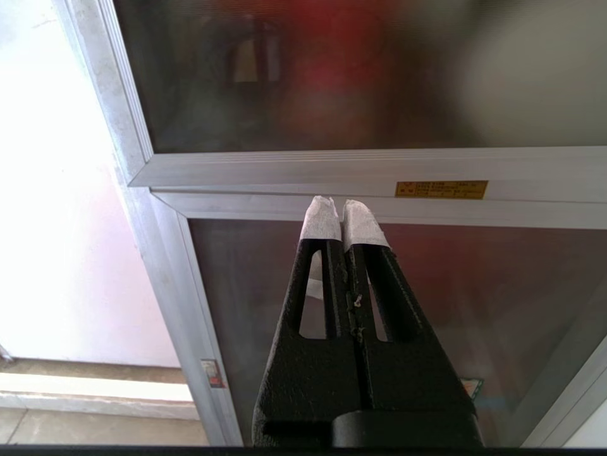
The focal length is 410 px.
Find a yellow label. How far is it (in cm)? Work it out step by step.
Pixel: (439, 189)
Edge pixels: (396, 190), (485, 190)
Size in pixels = 485 - 396 = 89 px
Actual size: about 8.4 cm
Distance from the camera = focal length * actual size / size in pixels = 410 * 8.4 / 89 = 38.7 cm
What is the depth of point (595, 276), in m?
0.46
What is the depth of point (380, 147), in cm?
37.9
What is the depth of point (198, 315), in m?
0.55
